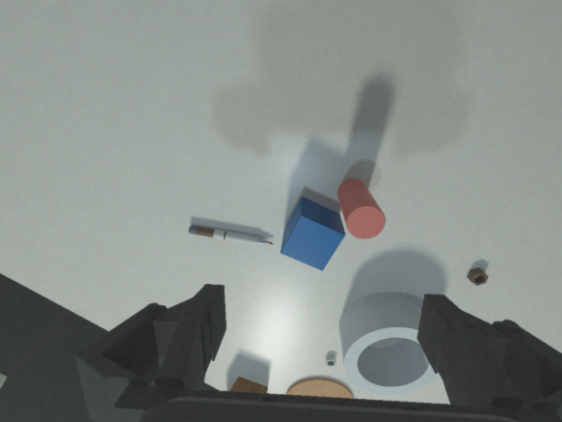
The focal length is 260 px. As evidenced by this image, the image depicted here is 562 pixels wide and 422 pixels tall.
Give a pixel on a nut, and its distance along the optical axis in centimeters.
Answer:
[478,279], 28.2 centimeters

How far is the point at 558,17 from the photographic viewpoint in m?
0.180

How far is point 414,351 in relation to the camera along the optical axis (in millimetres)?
311

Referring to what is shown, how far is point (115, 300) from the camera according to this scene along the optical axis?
34.8 cm

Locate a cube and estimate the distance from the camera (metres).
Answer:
(312,234), 0.231 metres

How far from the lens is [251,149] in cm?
24.8

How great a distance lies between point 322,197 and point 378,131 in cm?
8.2

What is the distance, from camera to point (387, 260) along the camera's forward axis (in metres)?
0.287

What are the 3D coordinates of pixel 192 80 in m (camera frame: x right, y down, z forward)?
(-0.078, -0.116, 0.226)

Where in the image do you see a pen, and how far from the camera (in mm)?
(227, 236), 282 mm

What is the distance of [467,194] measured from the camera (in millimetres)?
246

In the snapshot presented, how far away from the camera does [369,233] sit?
0.202 metres

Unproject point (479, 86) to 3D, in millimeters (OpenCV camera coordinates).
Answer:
(170, -107, 205)

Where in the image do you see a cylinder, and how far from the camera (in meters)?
[360, 210], 0.194 meters

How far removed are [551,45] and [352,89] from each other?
0.160 metres

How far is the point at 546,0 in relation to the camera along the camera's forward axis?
176 mm

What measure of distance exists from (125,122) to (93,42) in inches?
2.63
